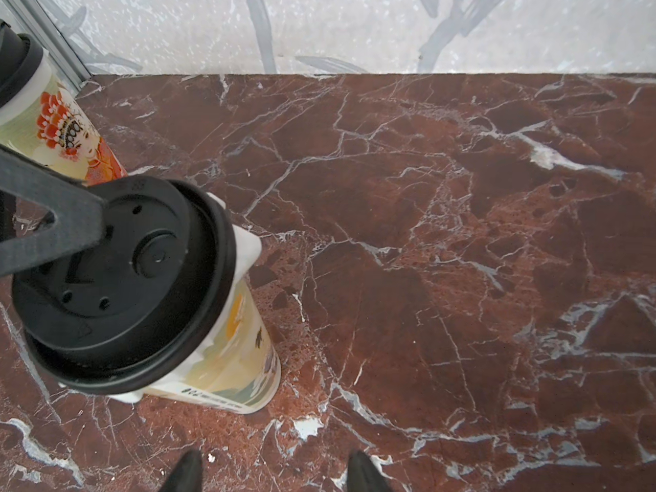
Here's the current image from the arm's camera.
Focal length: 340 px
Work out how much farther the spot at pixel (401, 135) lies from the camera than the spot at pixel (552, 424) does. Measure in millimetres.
143

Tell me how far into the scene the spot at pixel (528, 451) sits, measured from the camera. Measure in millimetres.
233

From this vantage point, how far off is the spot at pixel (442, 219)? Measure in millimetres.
325

